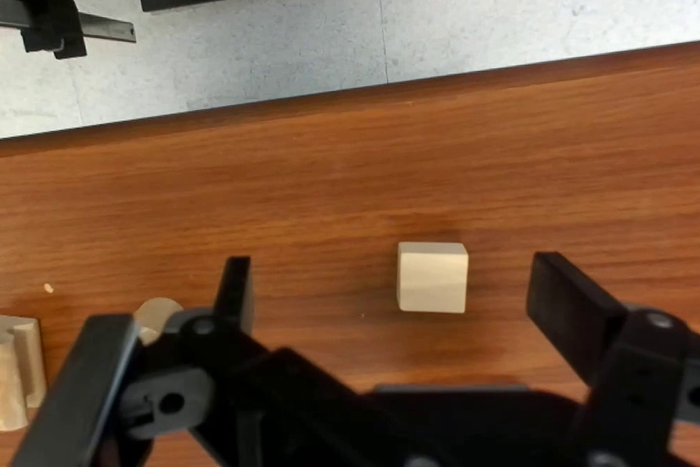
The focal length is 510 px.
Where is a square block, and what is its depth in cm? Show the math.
Location: (432, 261)
Edge pixels: (397, 276), (466, 278)
Apparent size = √((466 - 397)² + (278 - 276)²) = 69 px
True size ≈ 3.2 cm
Distance from the camera = focal length × true size / apparent size = 510 × 3.2 / 69 = 23.7 cm
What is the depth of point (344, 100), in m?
0.238
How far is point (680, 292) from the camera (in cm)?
24.2
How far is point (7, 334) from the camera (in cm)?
26.5
